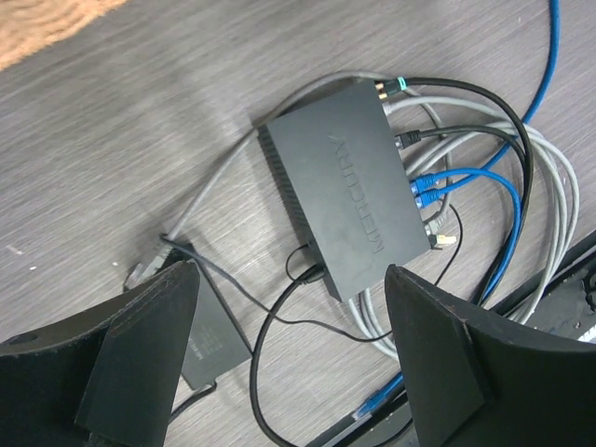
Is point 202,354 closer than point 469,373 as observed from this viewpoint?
No

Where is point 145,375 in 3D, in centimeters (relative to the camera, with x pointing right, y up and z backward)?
(-4.1, -4.0, -9.7)

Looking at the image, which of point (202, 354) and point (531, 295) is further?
point (531, 295)

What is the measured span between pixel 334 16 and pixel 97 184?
0.752 feet

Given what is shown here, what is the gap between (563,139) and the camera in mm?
415

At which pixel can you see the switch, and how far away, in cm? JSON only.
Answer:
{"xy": [345, 182], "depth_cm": 29.8}

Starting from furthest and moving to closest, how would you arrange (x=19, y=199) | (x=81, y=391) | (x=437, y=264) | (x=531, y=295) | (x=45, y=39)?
1. (x=531, y=295)
2. (x=437, y=264)
3. (x=19, y=199)
4. (x=45, y=39)
5. (x=81, y=391)

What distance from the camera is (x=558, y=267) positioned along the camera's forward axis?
473mm

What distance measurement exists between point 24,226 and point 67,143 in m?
0.068

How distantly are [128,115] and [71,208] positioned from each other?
0.265 ft

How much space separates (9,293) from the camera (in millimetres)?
269

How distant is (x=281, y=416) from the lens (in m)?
0.383

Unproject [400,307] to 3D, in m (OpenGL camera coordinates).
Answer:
(0.035, -0.028, -0.126)

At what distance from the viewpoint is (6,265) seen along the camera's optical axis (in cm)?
26.4

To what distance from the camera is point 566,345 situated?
2.56 inches

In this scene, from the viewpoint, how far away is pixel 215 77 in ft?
0.914

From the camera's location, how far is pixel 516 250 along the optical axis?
1.426 ft

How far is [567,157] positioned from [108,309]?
50.3 cm
